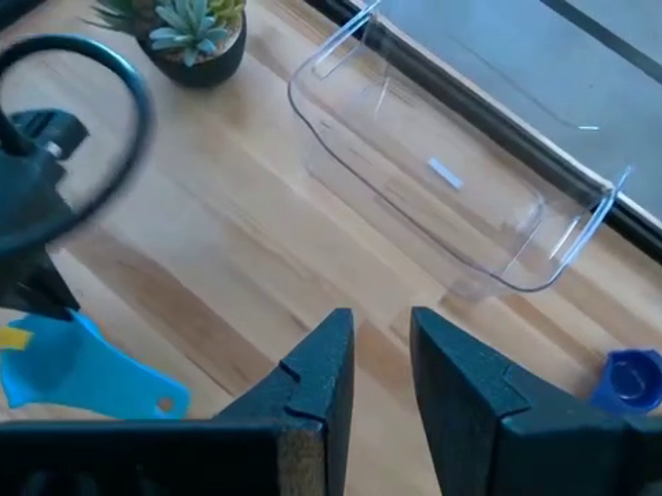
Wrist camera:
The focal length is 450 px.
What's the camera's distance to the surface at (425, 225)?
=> about 17.3 in
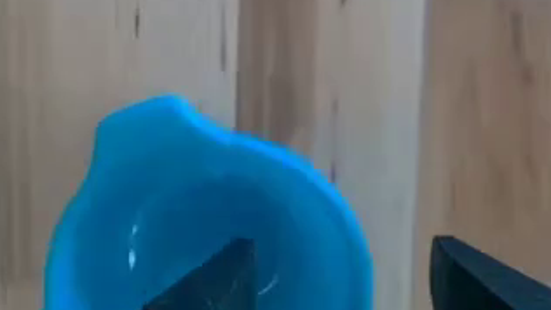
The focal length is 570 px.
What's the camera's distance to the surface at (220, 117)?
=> about 5.4 in
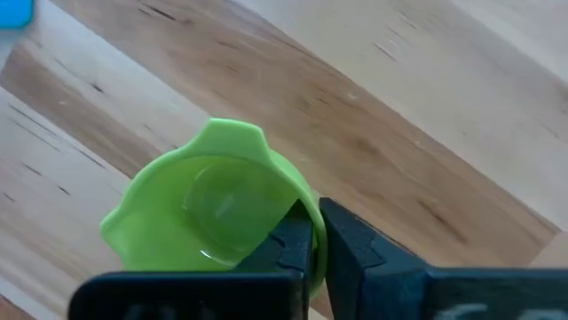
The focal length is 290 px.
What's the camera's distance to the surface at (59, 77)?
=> about 4.9 in
